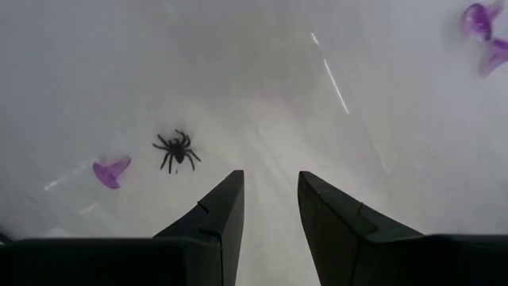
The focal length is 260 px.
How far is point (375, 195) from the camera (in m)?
0.21
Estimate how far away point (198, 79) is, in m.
0.16
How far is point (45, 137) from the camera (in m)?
0.17
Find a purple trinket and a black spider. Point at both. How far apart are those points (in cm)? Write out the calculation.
Purple trinket: at (109, 172), depth ≈ 18.7 cm
Black spider: at (176, 149), depth ≈ 18.2 cm
Difference in the image plane ≈ 5.3 cm
Depth difference = 18.7 - 18.2 = 0.5 cm
Distance = sqrt(difference in the image plane^2 + depth difference^2) = sqrt(5.3^2 + 0.5^2) = 5.3 cm
